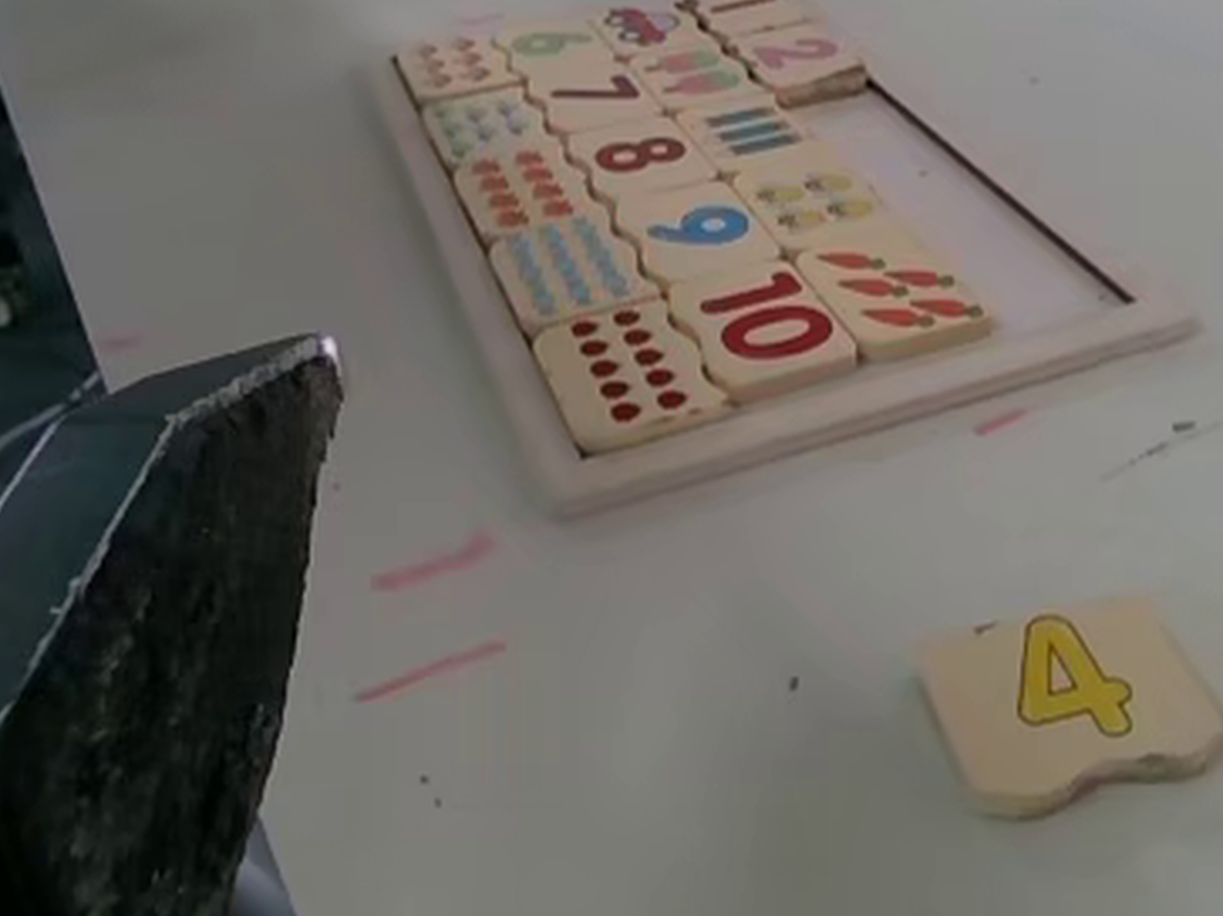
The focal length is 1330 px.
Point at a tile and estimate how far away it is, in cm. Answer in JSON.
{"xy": [1076, 702], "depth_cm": 17.9}
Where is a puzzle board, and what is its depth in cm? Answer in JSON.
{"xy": [985, 301], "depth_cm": 25.7}
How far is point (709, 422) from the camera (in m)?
0.236
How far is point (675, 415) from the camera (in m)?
0.233
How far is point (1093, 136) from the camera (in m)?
0.320
